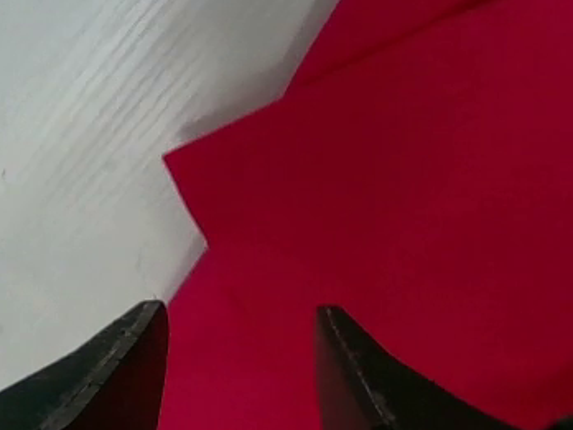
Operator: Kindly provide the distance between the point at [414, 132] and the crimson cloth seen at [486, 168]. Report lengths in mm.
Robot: 28 millimeters.
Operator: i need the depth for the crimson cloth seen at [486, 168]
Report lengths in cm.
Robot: 22.5 centimeters.
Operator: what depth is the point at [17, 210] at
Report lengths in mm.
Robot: 241 millimeters.
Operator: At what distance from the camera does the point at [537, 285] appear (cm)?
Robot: 24.0 centimeters.
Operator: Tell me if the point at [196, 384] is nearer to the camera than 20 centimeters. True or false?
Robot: False.
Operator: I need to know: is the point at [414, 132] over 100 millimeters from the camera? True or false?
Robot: True.
